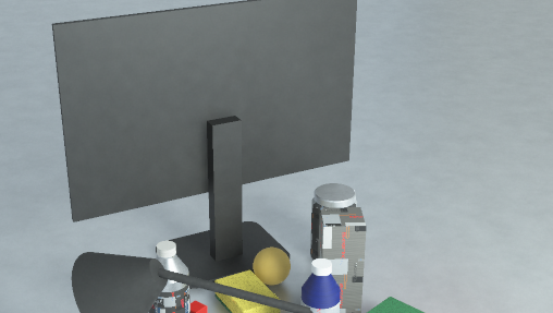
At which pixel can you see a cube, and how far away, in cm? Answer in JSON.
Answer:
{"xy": [198, 312], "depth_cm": 137.6}

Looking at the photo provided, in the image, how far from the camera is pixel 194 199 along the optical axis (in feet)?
5.901

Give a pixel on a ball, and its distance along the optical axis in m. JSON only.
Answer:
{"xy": [271, 265], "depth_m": 1.459}

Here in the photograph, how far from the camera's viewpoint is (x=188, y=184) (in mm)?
1490

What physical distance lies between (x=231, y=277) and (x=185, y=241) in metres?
0.191

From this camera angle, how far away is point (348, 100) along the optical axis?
5.222 feet

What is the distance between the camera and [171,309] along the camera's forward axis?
4.316 feet

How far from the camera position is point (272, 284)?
1477 millimetres

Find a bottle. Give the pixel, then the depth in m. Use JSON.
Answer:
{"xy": [324, 310], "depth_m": 1.273}

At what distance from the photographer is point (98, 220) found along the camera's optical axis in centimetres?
170.7

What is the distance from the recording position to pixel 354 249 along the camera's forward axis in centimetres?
132.8

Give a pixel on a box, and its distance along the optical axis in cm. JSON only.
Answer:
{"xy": [344, 255], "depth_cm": 133.2}

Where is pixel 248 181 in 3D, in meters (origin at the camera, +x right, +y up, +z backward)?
(-0.051, -0.046, -1.550)

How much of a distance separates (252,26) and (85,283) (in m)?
0.557

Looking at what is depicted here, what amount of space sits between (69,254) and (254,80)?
48.8 centimetres

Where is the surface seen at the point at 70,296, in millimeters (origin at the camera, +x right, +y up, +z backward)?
(-359, -242, -1459)

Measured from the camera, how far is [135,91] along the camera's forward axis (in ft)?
4.509

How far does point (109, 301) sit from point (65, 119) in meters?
0.372
